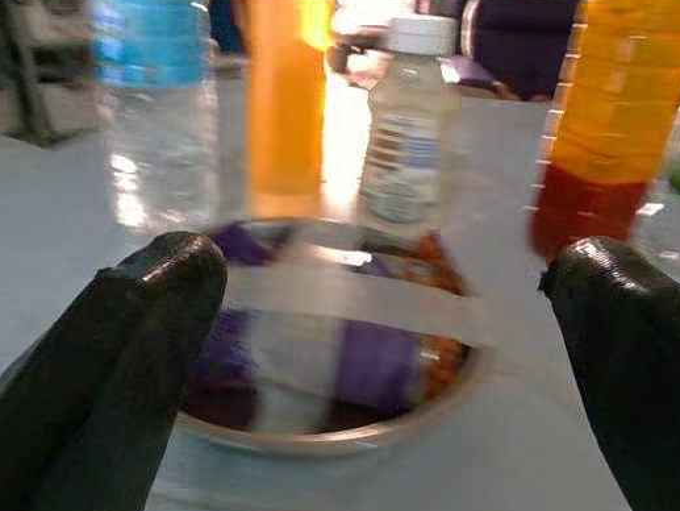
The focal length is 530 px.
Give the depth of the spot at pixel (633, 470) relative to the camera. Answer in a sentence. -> The camera is 0.075 m from the spot at pixel (633, 470).
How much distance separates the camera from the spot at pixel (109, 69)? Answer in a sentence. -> I'd say 0.284 m.
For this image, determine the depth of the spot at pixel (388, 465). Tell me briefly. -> Approximately 0.194 m.
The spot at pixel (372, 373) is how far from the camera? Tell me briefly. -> 0.197 m from the camera.
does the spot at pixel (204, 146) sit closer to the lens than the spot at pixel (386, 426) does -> No
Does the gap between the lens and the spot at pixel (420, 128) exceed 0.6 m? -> No
